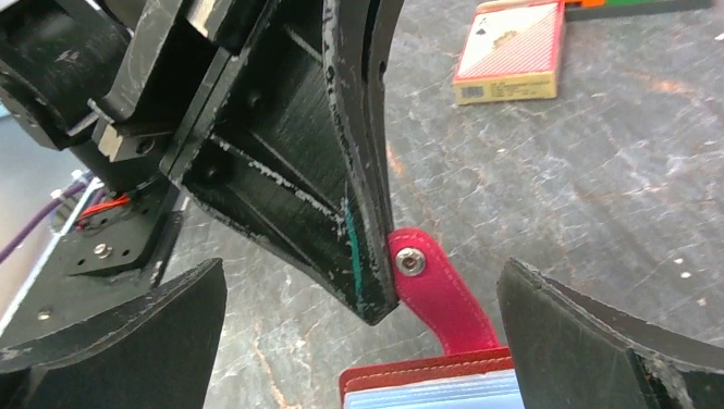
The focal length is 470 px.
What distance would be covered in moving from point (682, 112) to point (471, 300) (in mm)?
194

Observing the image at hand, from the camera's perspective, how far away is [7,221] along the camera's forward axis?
1.432ft

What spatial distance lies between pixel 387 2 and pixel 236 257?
0.205 metres

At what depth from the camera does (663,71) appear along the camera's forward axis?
28.7cm

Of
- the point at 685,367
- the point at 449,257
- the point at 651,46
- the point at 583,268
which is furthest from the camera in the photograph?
the point at 651,46

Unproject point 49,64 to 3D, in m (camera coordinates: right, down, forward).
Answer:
(-0.189, -0.085, 0.286)

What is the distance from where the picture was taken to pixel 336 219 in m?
0.149

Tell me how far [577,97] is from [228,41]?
245mm

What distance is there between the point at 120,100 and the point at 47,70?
0.658 feet

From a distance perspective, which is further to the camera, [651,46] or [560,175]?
[651,46]

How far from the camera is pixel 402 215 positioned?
277 mm

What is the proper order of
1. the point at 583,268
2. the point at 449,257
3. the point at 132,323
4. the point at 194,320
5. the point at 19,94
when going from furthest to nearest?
the point at 19,94 > the point at 449,257 > the point at 583,268 > the point at 194,320 > the point at 132,323

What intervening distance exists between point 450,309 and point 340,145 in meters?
0.066

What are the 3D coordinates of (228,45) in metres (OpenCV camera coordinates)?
(-0.035, -0.042, 0.124)

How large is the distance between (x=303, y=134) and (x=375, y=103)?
0.025m

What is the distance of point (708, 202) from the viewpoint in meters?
0.217

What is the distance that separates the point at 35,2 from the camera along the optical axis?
0.288 m

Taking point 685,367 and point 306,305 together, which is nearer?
point 685,367

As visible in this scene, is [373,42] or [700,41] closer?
[373,42]

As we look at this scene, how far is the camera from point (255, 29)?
12.5cm

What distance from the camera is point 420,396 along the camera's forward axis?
0.524 ft

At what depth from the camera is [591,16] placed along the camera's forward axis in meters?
0.347

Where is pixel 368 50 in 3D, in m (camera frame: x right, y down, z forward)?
(0.002, -0.046, 0.141)
